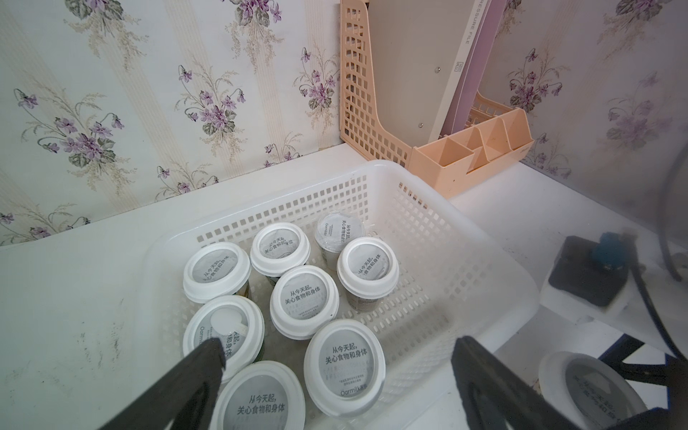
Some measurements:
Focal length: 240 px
the white perforated basket at 464,290 side relative to gripper (left/right):
right
camera range to the white perforated basket at 464,290 (centimeters):
30.7
